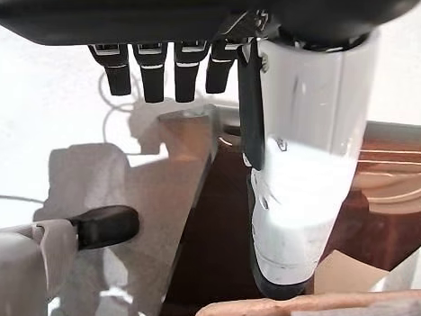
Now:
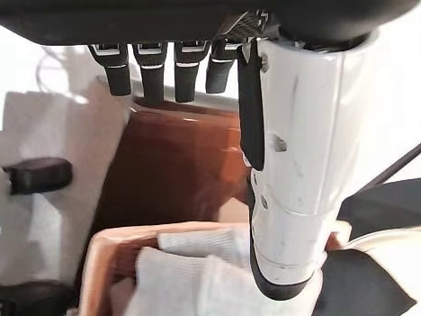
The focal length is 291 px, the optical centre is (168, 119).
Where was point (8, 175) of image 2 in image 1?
[75, 228]
